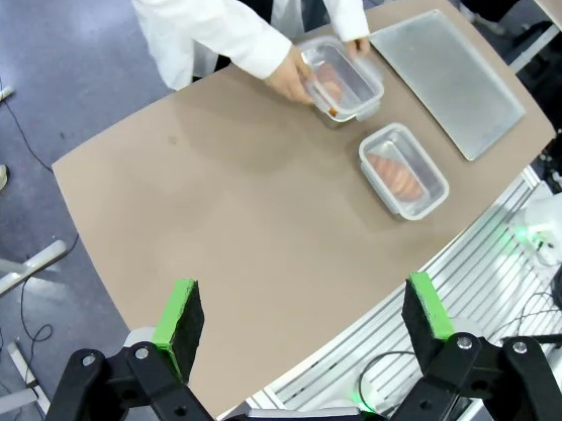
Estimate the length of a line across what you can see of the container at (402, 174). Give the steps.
Real size ≈ 19.3 cm
Edge pixels: (372, 134), (430, 211)
Size in the image = √((430 − 372)² + (211 − 134)²) = 96 px
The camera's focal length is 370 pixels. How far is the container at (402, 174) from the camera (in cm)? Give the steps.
Distance from the camera = focal length × real size ÷ size in the image = 370 × 19.3 ÷ 96 = 74.4 cm
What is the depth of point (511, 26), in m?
2.44
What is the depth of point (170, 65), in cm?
76.7
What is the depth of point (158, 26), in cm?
65.9
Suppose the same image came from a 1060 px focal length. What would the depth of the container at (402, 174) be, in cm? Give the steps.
Distance from the camera = focal length × real size ÷ size in the image = 1060 × 19.3 ÷ 96 = 213.1 cm
